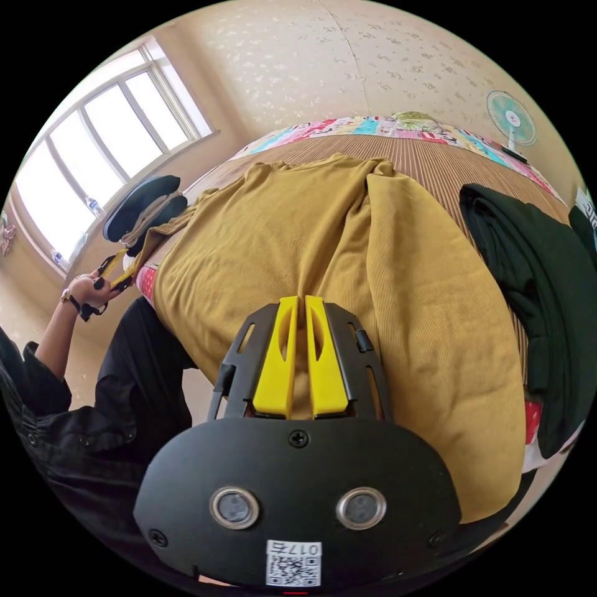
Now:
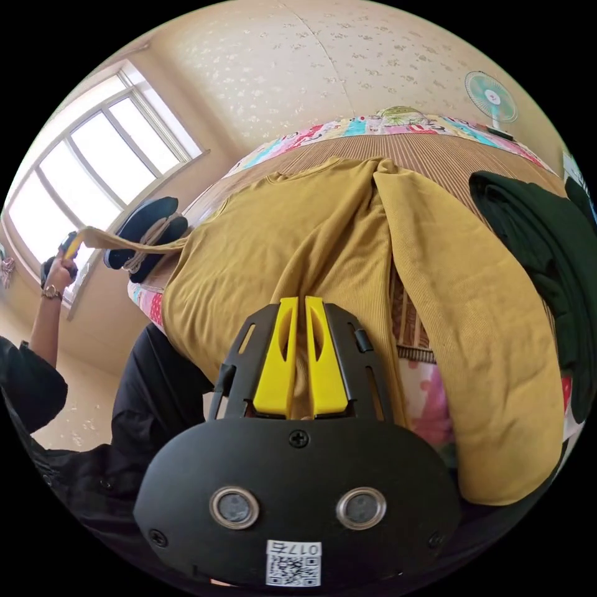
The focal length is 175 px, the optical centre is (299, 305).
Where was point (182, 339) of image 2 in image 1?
[167, 312]
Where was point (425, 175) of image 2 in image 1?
[420, 182]
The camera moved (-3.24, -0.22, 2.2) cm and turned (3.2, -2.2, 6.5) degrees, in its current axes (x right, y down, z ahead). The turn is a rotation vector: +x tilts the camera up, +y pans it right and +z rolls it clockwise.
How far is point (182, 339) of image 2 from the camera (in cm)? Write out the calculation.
In image 1: (167, 312)
Lens distortion: too large to triangulate
Estimated depth ≈ 29.5 cm
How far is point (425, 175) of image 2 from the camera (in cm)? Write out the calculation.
In image 1: (420, 182)
Lens distortion: too large to triangulate
Estimated depth ≈ 28.0 cm
